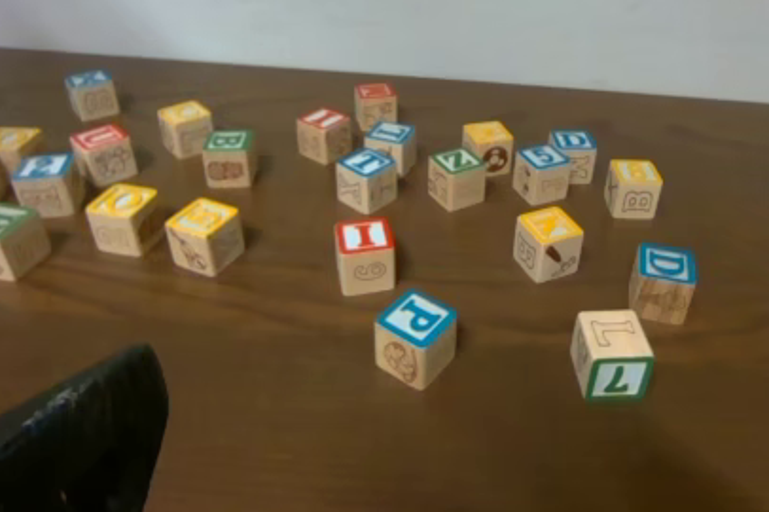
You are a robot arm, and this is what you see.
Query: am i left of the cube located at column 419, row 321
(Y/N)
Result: N
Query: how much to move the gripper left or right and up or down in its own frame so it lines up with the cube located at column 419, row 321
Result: Move the gripper 2.5 cm left and 11.3 cm down.
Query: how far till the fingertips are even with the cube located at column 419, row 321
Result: Something like 16.6 cm.
